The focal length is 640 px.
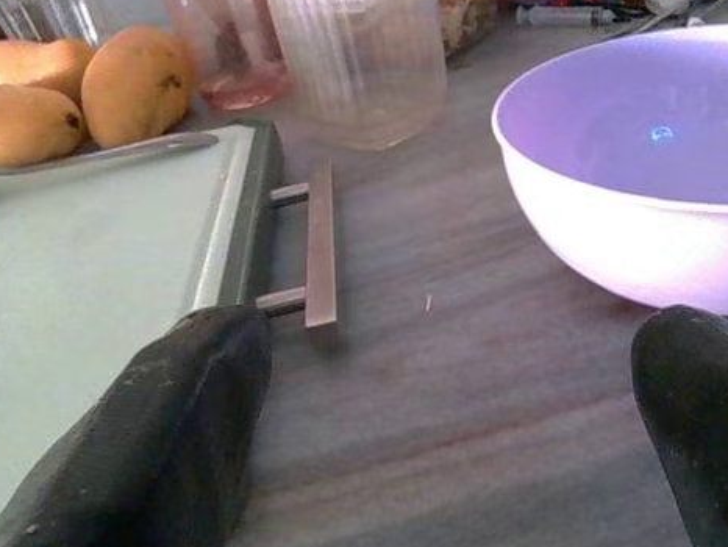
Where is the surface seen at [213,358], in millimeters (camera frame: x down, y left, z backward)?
(10, 18, -78)

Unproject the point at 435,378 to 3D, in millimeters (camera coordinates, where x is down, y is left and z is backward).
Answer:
(34, -23, -205)

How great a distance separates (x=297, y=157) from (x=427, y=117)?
7.8 cm

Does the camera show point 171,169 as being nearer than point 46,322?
No

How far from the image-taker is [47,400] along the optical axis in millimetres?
208

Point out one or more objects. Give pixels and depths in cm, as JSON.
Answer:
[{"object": "bowl", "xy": [705, 152], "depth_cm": 23.9}, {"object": "tray handle", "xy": [317, 235], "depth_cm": 26.8}]

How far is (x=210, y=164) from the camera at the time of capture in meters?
0.344

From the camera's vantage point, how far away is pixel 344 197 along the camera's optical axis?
32.3 cm

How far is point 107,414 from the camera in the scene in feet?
0.222

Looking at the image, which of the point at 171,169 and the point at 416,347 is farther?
the point at 171,169

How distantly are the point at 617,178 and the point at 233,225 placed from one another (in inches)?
6.21

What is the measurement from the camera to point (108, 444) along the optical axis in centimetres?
6.4

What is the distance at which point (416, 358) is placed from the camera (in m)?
0.214

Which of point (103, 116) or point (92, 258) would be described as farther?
point (103, 116)

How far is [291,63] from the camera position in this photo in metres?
0.363

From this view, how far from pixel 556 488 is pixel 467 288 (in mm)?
93

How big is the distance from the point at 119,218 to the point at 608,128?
0.222 meters

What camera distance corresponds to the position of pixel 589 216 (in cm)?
16.5
